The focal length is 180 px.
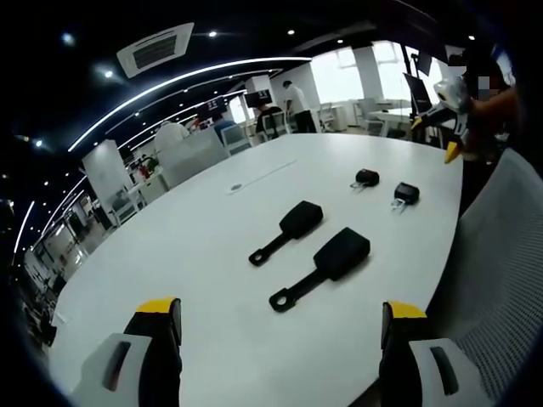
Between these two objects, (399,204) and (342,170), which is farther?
(342,170)

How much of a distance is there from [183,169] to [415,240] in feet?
4.03

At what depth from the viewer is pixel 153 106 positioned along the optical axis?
405.7cm

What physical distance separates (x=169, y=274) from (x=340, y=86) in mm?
5190

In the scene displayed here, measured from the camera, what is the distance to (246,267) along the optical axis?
0.942ft

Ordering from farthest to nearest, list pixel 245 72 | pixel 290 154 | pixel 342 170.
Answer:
pixel 245 72, pixel 290 154, pixel 342 170

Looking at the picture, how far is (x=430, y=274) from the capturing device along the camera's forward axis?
0.16 metres

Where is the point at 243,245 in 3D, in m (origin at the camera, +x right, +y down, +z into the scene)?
(-0.055, 0.080, 0.340)

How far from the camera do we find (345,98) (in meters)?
3.85

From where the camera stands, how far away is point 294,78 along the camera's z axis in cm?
478.2

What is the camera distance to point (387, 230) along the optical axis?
10.05 inches

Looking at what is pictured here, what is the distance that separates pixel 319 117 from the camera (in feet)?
12.65

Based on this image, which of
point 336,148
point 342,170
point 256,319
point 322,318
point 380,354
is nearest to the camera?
point 380,354

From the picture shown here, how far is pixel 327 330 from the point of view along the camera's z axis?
0.523 ft

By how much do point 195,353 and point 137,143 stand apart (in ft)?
22.78

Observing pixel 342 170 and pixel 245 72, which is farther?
pixel 245 72

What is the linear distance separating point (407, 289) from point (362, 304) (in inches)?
2.56

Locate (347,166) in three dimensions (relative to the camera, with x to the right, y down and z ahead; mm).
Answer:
(229, -117, 510)

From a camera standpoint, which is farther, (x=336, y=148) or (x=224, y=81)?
(x=224, y=81)

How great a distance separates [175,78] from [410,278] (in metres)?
5.25

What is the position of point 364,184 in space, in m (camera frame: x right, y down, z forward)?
(0.218, -0.047, 0.387)

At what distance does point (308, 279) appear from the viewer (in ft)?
0.74

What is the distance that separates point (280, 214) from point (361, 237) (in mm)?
197
